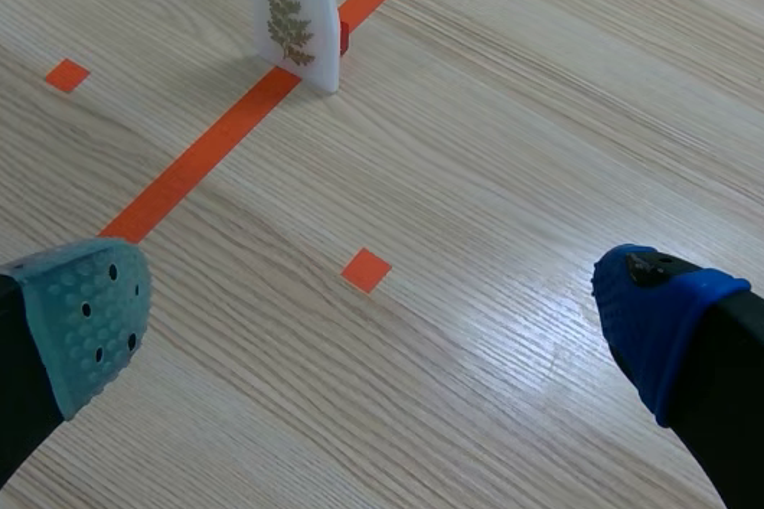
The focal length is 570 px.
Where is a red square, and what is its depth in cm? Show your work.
Position in the image: (365, 270)
Edge pixels: (356, 284), (376, 256)
Size in the image = √((376 - 356)² + (284 - 256)²) = 34 px
Actual size ≈ 1.9 cm
Distance from the camera = focal length · actual size / size in the image = 570 · 1.9 / 34 = 31.9 cm
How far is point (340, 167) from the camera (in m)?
0.33
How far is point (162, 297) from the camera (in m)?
0.28
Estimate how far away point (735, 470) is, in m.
0.08
